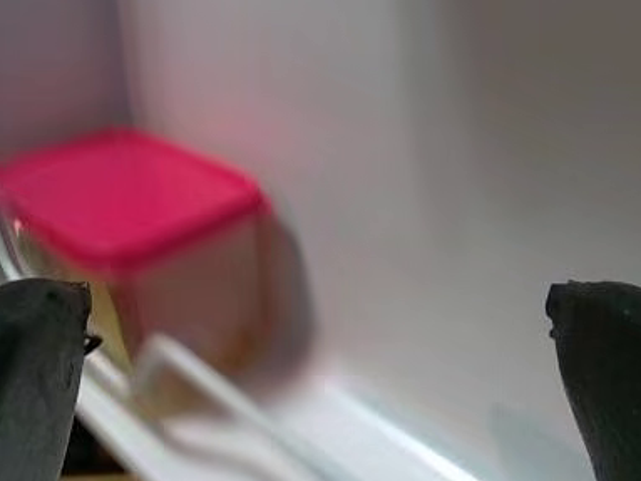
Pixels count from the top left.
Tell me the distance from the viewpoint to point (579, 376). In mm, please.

95

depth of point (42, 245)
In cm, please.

21.0

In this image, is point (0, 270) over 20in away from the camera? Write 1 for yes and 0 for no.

0

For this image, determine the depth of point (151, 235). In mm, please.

193

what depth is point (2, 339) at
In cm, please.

7.1

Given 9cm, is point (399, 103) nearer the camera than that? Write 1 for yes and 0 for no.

0

